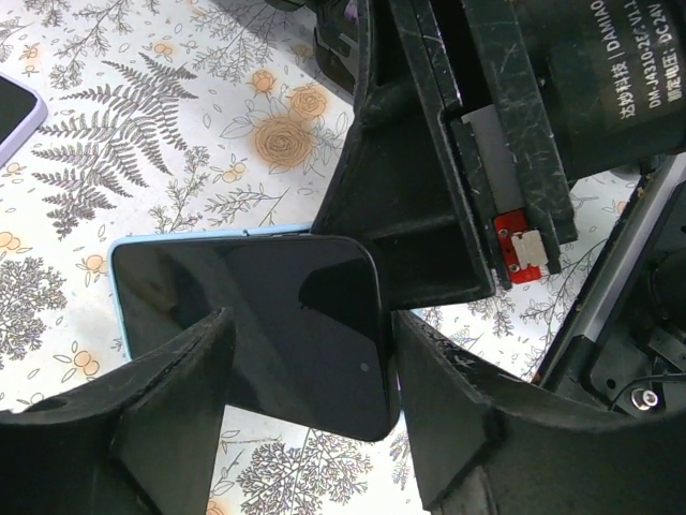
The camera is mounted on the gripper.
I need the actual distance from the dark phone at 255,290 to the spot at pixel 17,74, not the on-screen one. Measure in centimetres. 29.6 centimetres
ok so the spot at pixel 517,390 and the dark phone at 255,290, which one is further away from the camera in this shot The dark phone at 255,290
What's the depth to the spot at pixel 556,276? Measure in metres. 0.336 metres
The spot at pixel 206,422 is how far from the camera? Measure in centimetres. 11.3 centimetres
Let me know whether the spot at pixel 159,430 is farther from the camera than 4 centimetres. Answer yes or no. Yes
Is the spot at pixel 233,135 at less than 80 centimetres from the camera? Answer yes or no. Yes
